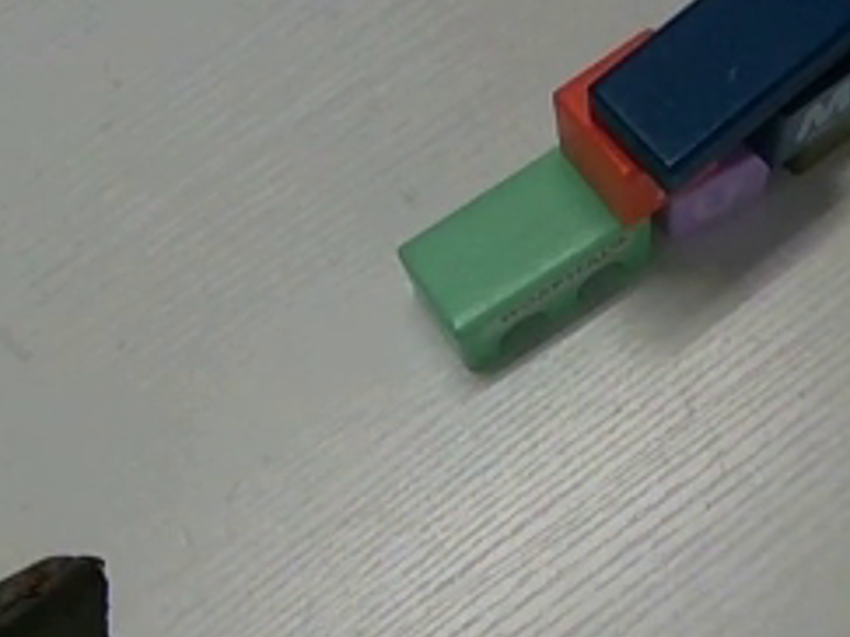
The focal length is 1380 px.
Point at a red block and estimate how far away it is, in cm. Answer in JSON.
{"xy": [634, 197], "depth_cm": 33.4}
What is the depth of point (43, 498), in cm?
37.5
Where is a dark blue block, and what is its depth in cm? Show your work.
Pixel: (774, 22)
Edges: (685, 8), (772, 113)
Size in pixels = sqrt((772 - 685)^2 + (113 - 8)^2) = 136 px
Actual size ≈ 3.1 cm
Depth = focal length * actual size / size in pixels = 1380 * 3.1 / 136 = 31.5 cm
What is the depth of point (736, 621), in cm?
35.0
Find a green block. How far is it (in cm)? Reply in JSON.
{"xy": [526, 253], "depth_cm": 35.0}
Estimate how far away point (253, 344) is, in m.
0.381
